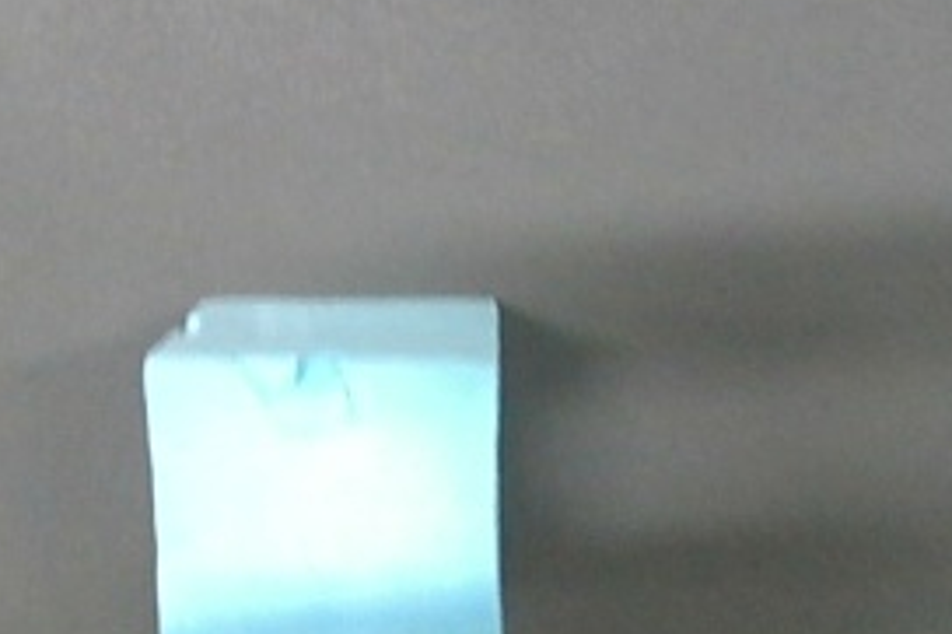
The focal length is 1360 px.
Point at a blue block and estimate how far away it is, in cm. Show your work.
Position in the image: (327, 492)
Edges: (152, 495), (498, 495)
Span in the image = 498 - 152 = 346 px
Real span: about 6.0 cm
Distance from the camera = focal length * real span / span in the image = 1360 * 6.0 / 346 = 23.6 cm
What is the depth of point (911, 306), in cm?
28.0
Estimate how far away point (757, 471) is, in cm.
28.7
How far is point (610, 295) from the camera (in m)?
0.281
